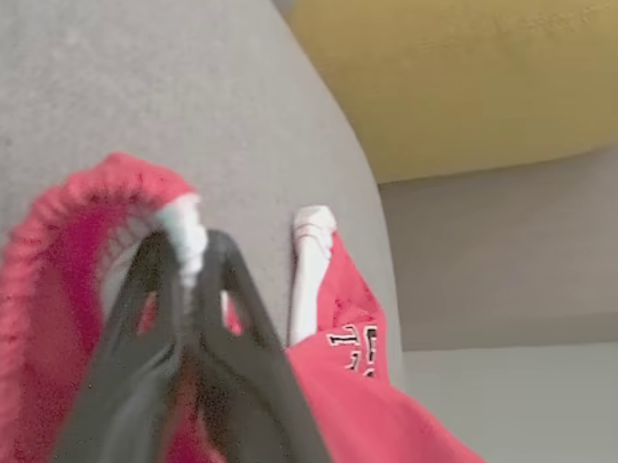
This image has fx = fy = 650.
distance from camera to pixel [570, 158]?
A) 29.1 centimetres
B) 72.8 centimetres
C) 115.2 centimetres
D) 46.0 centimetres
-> B
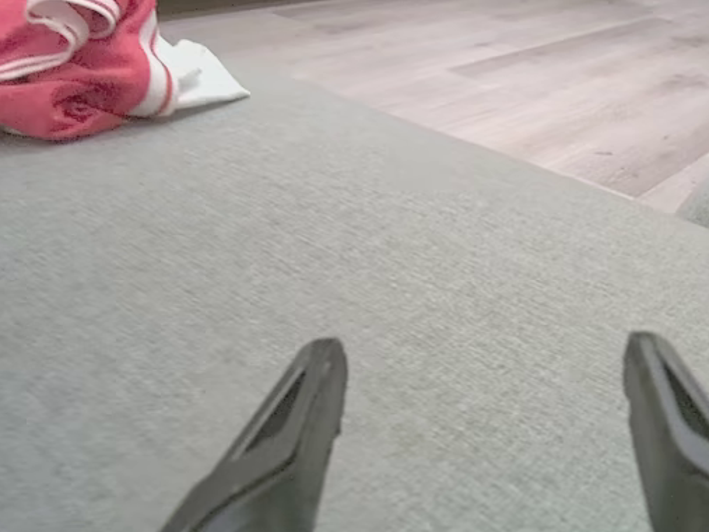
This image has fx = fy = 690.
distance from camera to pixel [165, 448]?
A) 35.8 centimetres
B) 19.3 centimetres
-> B
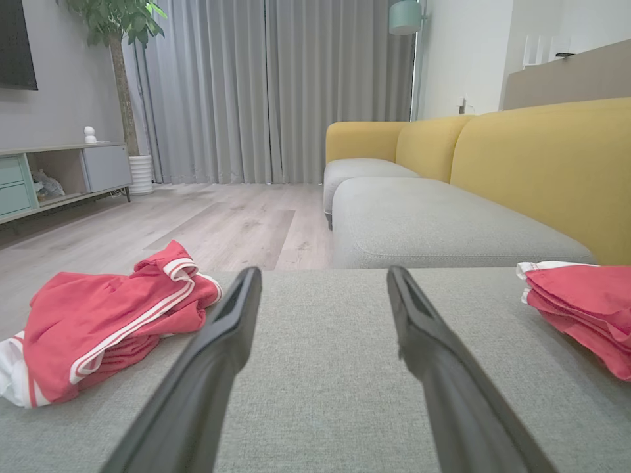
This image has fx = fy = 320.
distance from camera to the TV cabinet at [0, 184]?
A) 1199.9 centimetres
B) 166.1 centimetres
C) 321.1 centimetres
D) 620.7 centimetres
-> B
